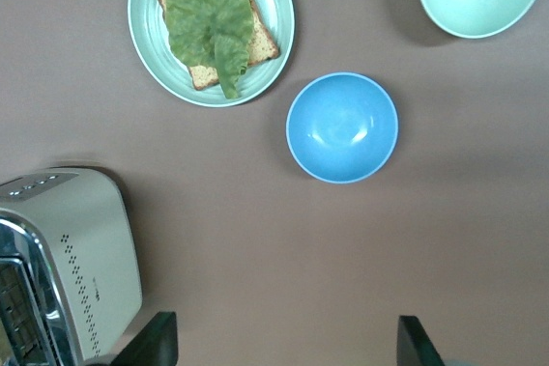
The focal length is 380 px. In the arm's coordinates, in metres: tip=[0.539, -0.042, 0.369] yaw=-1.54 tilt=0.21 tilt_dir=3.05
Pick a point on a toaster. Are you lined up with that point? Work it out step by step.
Toaster: at (71, 296)
Going straight down, the gripper lands at: (309, 169)
Error right in the image: about -0.264 m
Error up in the image: about -0.117 m
Image right, in the arm's axes = (cos(yaw), sin(yaw)) = (cos(-1.54), sin(-1.54)) = (0.031, -1.000)
Image up, in the arm's axes = (-sin(yaw), cos(yaw)) = (1.000, 0.031)
Move = error right * image right + error up * image up = -0.264 * (0.031, -1.000) + (-0.117) * (1.000, 0.031) = (-0.125, 0.260) m
Goal = tip + move = (0.539, -0.042) + (-0.125, 0.260) = (0.414, 0.218) m
Distance to move = sqrt((-0.125)^2 + 0.260^2) = 0.288 m
Lined up (within 0.02 m)? 0.288 >= 0.02, so no
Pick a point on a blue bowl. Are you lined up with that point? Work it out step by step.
Blue bowl: at (341, 120)
Going straight down, the gripper lands at: (309, 169)
Error right in the image: about 0.043 m
Error up in the image: about 0.058 m
Image right, in the arm's axes = (cos(yaw), sin(yaw)) = (cos(-1.54), sin(-1.54)) = (0.031, -1.000)
Image up, in the arm's axes = (-sin(yaw), cos(yaw)) = (1.000, 0.031)
Move = error right * image right + error up * image up = 0.043 * (0.031, -1.000) + 0.058 * (1.000, 0.031) = (0.059, -0.041) m
Goal = tip + move = (0.539, -0.042) + (0.059, -0.041) = (0.598, -0.083) m
Distance to move = sqrt(0.059^2 + (-0.041)^2) = 0.072 m
Lined up (within 0.02 m)? 0.072 >= 0.02, so no
